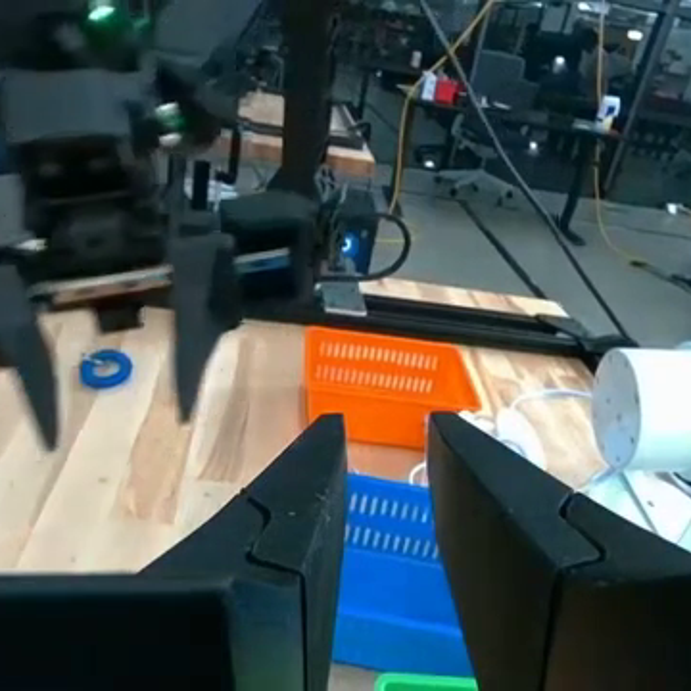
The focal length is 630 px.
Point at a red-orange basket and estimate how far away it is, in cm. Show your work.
Location: (413, 375)
Endpoints: (305, 379), (478, 403)
Size in the image = sqrt((478 - 305)**2 + (403 - 379)**2) = 175 px
Real size ~ 16.3 cm
Distance = focal length * real size / size in the image = 630 * 16.3 / 175 = 58.7 cm
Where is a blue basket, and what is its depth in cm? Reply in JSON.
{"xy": [396, 622], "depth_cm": 32.4}
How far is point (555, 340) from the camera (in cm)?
78.5
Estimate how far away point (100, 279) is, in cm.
28.1
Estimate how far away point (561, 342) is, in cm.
78.1
